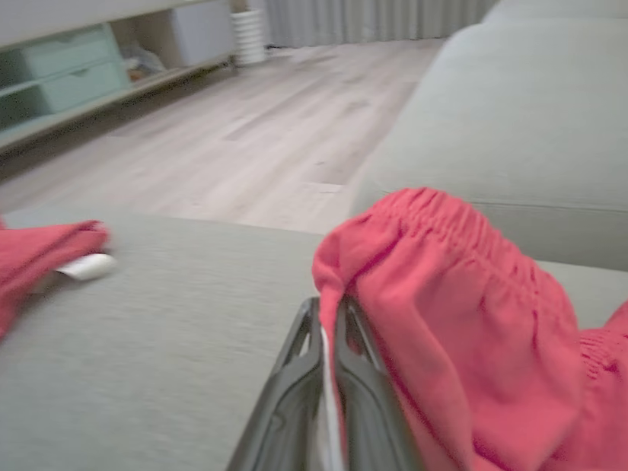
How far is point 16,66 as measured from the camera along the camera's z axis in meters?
1.701

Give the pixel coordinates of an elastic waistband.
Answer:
(469,233)

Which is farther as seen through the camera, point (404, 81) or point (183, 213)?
point (404, 81)

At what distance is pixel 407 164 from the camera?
0.436 meters

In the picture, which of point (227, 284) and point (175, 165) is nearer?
point (227, 284)

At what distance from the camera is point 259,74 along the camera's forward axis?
281.9 centimetres

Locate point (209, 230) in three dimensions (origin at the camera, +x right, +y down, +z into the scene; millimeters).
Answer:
(-88, -3, 322)

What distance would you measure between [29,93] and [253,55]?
1698 millimetres

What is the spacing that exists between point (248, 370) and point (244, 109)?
2.048m

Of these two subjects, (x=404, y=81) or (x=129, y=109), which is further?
(x=129, y=109)

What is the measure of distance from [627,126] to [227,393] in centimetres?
47.9

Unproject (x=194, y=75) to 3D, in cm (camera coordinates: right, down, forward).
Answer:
(-92.1, -122.6, 306.7)

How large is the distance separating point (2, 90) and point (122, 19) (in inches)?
30.91

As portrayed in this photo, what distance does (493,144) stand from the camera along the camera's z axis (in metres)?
0.419

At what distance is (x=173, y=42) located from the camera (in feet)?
7.812

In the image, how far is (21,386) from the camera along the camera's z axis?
18.6 cm

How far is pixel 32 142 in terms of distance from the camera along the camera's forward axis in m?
2.107

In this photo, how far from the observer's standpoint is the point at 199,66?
99.19 inches
